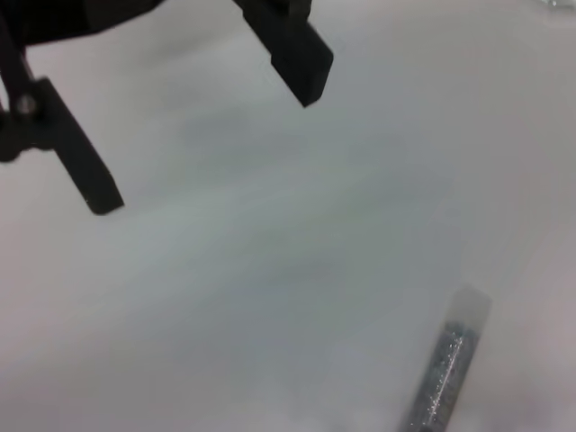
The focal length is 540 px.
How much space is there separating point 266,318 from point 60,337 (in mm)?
95

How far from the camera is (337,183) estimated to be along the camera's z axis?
259 millimetres

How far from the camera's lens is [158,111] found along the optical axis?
290 mm

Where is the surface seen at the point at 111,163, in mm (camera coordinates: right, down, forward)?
(-94, -28, 282)

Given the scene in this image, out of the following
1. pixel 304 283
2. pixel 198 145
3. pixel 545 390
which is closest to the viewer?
pixel 545 390

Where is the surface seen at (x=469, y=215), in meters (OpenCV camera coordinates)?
(0.078, -0.001, 0.243)

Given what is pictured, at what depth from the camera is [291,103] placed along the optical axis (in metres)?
0.280

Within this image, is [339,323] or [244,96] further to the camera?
[244,96]

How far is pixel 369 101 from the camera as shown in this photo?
0.896 ft

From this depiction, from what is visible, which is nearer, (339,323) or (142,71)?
(339,323)

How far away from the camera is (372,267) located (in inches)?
9.47

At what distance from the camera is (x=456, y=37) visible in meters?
0.280

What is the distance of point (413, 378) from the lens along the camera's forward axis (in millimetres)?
220

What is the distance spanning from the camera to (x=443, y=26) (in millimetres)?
284

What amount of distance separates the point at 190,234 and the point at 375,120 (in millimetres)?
106

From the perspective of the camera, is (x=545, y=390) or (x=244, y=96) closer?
(x=545, y=390)

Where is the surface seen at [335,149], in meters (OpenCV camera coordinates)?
(0.020, -0.033, 0.266)

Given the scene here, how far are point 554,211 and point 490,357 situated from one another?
2.77 inches

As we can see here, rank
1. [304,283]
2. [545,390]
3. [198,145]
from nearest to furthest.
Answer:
1. [545,390]
2. [304,283]
3. [198,145]

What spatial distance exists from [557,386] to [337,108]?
0.516 feet

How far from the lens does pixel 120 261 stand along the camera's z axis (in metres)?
0.260
